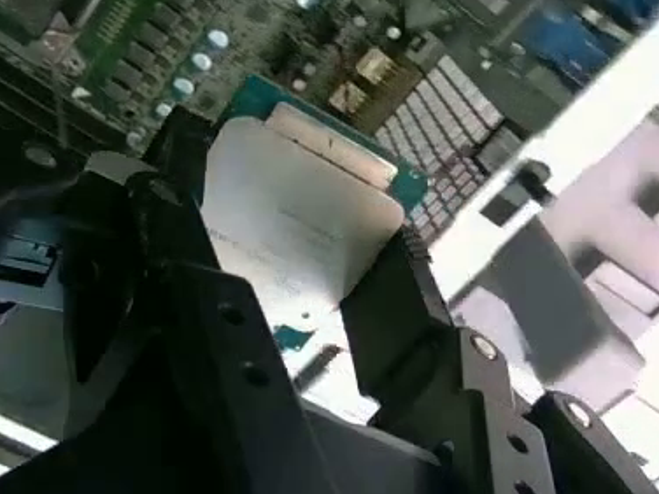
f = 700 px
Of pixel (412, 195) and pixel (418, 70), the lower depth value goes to pixel (412, 195).
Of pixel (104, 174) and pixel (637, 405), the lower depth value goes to pixel (104, 174).
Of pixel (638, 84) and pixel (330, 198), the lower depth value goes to pixel (330, 198).
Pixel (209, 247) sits 10.4 centimetres from the camera.
